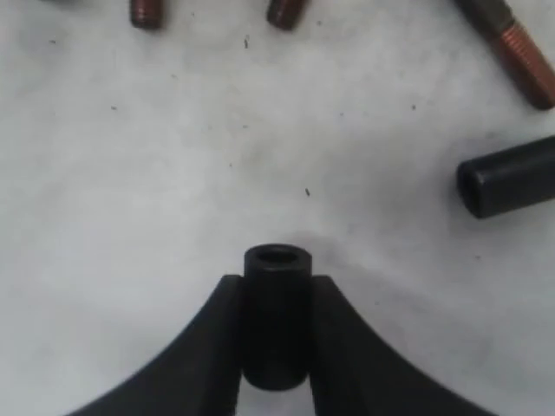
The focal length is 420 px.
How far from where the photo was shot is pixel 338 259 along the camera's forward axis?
0.139m

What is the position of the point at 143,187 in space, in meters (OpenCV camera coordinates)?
(-0.043, -0.001, 0.137)

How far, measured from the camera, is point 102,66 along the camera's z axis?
0.132 m

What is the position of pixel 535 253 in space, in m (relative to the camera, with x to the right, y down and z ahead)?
(0.083, 0.021, 0.138)

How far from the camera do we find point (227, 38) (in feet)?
0.429

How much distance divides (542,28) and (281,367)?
12.4 cm

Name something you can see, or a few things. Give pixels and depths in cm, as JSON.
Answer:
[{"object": "white cloth", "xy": [131, 173], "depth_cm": 13.6}, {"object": "held sleeve", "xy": [276, 269], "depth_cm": 10.0}]

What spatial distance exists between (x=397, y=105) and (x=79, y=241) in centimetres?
11.1

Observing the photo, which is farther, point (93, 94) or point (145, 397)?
point (93, 94)

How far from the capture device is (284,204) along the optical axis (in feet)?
0.450

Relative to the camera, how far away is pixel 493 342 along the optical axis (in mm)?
142

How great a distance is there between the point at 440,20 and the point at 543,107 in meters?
0.041

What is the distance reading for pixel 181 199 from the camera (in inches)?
5.40

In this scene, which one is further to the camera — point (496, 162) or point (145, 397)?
point (496, 162)

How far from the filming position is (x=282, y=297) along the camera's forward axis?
3.97 inches

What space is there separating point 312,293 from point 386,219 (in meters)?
0.045

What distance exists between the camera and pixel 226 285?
0.107 m
